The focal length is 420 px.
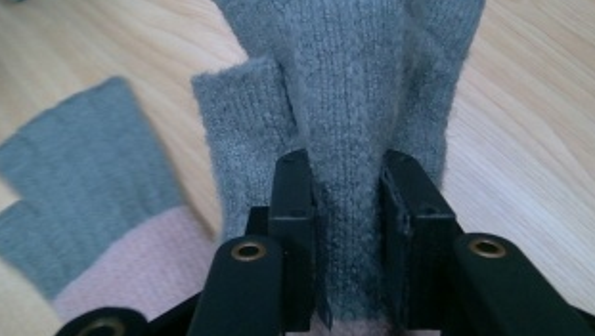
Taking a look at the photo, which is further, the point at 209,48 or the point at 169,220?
the point at 209,48

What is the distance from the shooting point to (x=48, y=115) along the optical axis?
0.857 ft

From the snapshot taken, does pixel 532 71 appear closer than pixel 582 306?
No

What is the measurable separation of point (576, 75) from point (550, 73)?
0.053ft

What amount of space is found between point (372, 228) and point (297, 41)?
0.153 feet

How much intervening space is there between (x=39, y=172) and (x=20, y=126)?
0.134 feet

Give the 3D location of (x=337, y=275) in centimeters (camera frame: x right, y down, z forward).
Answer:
(0.9, 2.5, 9.6)

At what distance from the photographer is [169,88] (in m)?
0.268

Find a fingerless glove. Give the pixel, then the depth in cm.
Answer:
(354, 69), 9.3 cm

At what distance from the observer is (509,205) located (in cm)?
23.1

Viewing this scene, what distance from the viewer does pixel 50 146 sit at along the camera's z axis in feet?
0.836

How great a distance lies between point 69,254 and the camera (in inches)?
9.45

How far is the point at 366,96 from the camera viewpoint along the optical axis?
0.093 m

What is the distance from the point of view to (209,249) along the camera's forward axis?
234 mm

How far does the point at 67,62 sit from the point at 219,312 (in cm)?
27.9

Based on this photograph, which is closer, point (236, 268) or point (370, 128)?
point (236, 268)

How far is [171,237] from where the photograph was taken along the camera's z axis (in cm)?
23.9

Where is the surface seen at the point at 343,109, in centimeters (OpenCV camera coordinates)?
(1.0, -1.3, 9.3)
